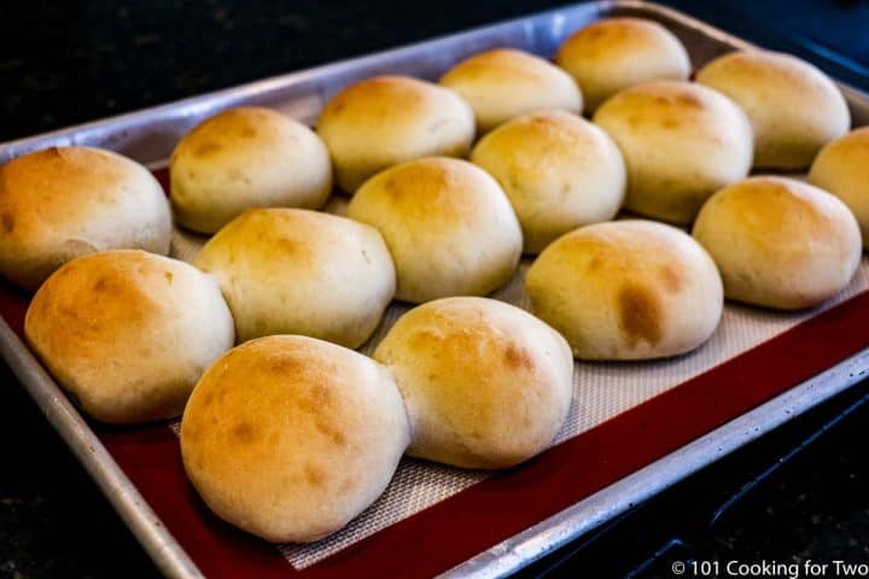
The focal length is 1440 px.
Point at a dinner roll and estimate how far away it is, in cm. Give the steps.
Location: (292, 437)
Edges: (184, 456), (406, 415)
Span in the image = sqrt((406 - 184)**2 + (456 - 415)**2) = 226 px
Actual span ~ 6.9 cm
Distance = focal length * actual span / span in the image = 1440 * 6.9 / 226 = 44.0 cm
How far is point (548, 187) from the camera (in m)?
0.580
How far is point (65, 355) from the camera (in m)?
0.477
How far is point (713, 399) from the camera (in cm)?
50.6
